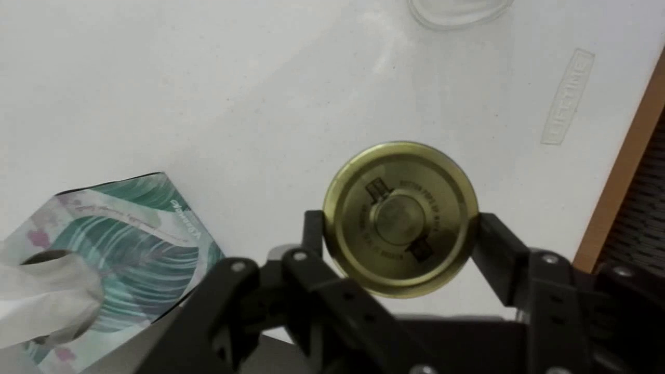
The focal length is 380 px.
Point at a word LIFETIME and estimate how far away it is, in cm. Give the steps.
Pixel: (569, 96)
Edges: (555, 93), (579, 103)
Size in the image = sqrt((579 - 555)^2 + (103 - 93)^2) = 26 px
Physical size ≈ 2.1 cm
Depth = focal length * physical size / size in the image = 380 * 2.1 / 26 = 30.7 cm
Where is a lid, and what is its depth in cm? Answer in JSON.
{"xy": [400, 220], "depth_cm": 16.2}
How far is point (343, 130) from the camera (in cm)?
34.9
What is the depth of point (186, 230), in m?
0.365
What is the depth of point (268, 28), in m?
0.344
